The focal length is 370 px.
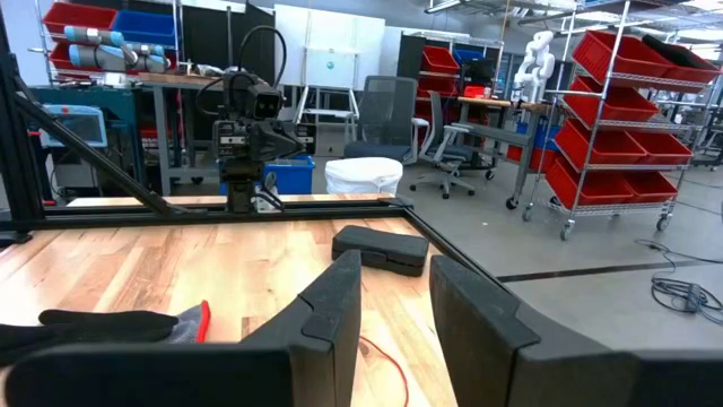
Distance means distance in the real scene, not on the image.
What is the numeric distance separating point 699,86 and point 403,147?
2.309 metres

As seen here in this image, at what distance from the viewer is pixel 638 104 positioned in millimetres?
2787

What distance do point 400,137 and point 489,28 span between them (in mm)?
2854

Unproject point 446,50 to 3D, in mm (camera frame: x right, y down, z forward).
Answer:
(921, -1712, 4021)

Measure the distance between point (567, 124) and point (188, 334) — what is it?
3.154 metres

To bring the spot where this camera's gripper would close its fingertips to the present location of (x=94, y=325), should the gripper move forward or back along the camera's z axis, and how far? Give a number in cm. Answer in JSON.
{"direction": "forward", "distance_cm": 29.4}

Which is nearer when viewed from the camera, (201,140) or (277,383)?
(277,383)

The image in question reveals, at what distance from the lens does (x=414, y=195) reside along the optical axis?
11.971 ft

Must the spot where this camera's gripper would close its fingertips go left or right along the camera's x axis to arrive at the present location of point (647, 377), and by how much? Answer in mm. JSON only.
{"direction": "right", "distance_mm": 18}

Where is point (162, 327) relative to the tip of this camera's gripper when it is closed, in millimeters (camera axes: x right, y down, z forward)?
(-234, 117, 292)

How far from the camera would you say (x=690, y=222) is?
346.0cm

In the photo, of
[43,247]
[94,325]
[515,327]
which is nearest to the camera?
[515,327]

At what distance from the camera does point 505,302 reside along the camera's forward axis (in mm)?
74

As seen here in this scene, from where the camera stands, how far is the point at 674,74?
8.862ft

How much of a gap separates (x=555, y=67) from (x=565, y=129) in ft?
2.113

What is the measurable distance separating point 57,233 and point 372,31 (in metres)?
3.889

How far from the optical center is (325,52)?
3.895 meters

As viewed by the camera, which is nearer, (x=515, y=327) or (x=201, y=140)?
(x=515, y=327)

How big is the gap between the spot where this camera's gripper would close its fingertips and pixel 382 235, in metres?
0.534

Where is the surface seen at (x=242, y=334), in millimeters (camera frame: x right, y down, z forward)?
(-143, 152, 429)

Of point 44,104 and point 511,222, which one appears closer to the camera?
point 44,104

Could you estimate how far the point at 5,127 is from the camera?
569 mm

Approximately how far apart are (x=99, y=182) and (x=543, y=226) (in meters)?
3.340

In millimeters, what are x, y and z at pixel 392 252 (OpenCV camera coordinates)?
(47, 76, 589)

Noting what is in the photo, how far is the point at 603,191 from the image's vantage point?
2894mm

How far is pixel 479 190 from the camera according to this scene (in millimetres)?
3999

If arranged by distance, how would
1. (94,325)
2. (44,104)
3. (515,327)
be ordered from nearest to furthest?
(515,327)
(94,325)
(44,104)
